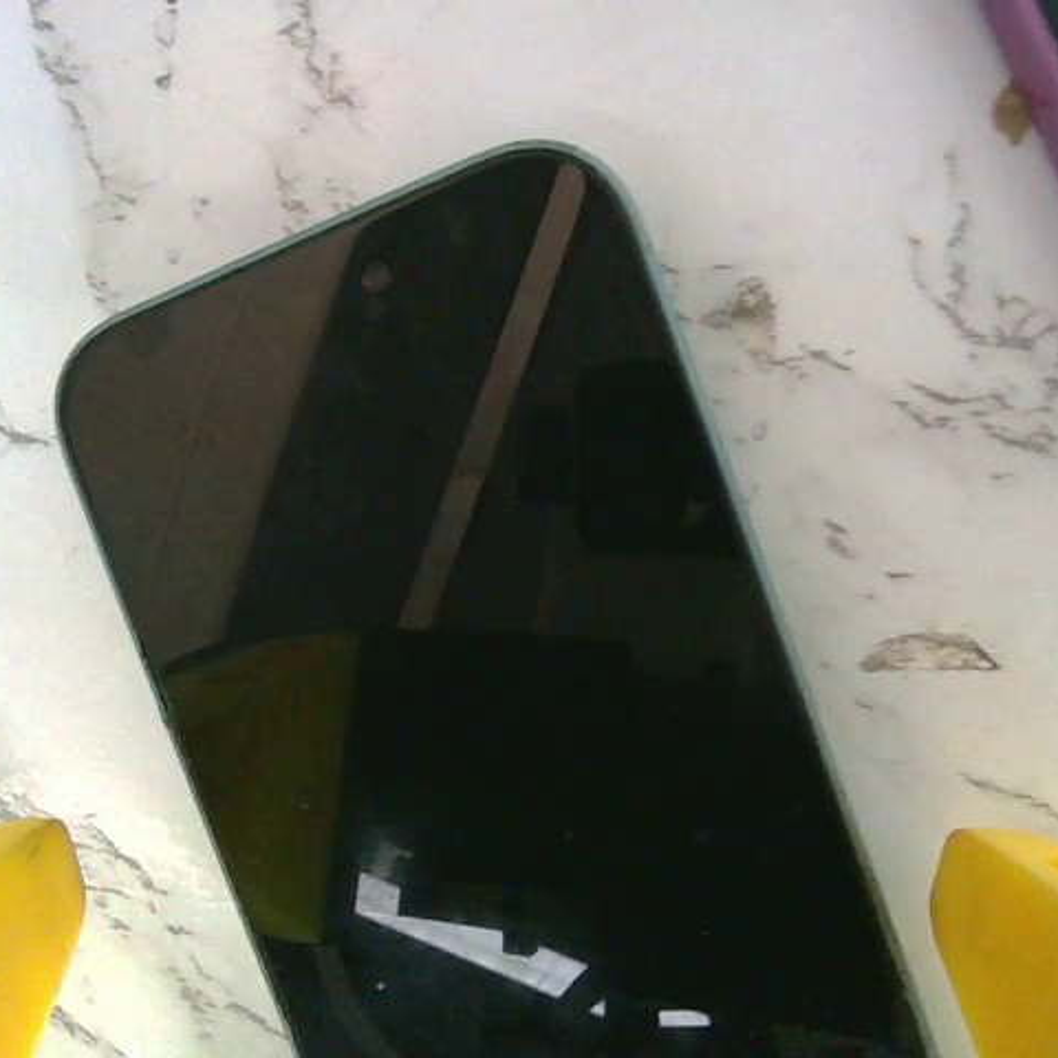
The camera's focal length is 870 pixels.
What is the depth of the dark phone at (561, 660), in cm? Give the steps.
Real size ≈ 7.3 cm
Opposite edges: (196, 797), (764, 585)
Size in pixels = √((764 − 196)² + (797 − 585)²) = 606 px
Depth = focal length × real size / size in pixels = 870 × 7.3 / 606 = 10.5 cm
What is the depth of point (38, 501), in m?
0.113
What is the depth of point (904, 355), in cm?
9.8
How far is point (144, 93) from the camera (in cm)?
10.8
